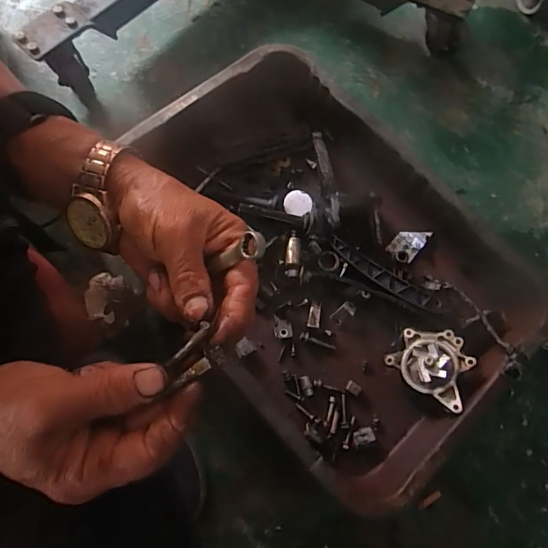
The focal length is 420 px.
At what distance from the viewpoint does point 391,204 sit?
2.394 feet

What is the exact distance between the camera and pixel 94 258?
2.265 feet

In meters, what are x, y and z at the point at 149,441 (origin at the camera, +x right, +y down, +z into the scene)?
(-0.063, 0.085, 0.214)

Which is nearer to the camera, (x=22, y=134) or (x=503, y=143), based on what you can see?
(x=22, y=134)

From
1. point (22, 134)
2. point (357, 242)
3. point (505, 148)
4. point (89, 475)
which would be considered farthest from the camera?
point (505, 148)

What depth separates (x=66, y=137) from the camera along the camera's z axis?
0.275 m

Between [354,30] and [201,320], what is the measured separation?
2.589 feet

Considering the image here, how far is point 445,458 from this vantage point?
556mm

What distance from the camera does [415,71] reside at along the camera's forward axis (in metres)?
0.803

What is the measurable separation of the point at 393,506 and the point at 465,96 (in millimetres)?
712

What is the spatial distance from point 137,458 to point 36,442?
0.048m

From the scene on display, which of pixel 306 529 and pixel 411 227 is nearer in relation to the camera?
pixel 306 529

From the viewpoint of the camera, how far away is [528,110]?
79.9 centimetres

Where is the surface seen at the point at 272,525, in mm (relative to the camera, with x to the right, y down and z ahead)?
(-2, 358, 605)

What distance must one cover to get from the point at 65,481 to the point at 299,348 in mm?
474

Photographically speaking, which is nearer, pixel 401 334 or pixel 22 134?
pixel 22 134

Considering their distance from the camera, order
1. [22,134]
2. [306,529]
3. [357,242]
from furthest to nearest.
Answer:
[357,242]
[306,529]
[22,134]

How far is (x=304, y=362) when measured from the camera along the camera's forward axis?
0.654 meters

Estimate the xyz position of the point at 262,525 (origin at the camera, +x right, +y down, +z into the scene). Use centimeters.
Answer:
(-1.6, 35.7, 60.4)

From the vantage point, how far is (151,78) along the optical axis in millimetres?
782

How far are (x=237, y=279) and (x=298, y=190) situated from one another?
0.489 metres

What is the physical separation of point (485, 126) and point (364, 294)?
40.7cm

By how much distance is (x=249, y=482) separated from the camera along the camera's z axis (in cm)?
60.6
